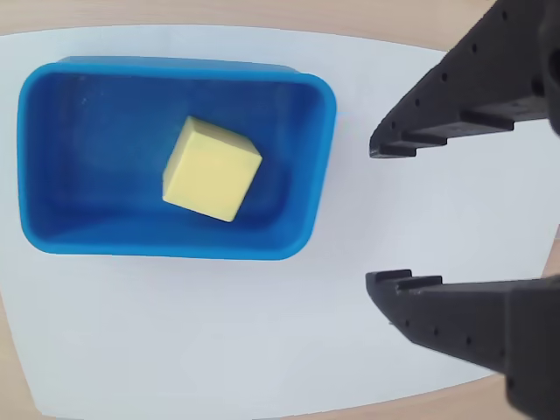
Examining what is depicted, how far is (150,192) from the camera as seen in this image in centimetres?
24.0

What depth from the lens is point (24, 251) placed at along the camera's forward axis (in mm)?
251

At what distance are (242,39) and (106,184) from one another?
149 mm

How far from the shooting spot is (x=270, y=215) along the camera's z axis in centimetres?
25.3

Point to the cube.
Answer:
(212, 170)

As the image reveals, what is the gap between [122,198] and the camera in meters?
0.24

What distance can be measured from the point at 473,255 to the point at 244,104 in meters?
0.27

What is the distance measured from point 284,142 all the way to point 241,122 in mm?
36

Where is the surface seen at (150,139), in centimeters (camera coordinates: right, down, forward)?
(-7.8, -6.8, 22.8)

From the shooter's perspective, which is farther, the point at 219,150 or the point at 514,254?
the point at 514,254

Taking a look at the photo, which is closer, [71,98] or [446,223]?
[71,98]

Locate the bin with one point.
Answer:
[317, 149]

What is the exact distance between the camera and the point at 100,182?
23.4 centimetres

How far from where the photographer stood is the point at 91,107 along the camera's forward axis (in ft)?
0.71

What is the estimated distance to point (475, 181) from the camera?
0.916 feet

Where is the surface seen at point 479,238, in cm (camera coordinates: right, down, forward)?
(22.0, 0.8, 29.9)

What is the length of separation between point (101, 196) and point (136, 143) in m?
0.05

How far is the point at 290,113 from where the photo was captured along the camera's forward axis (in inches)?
9.08
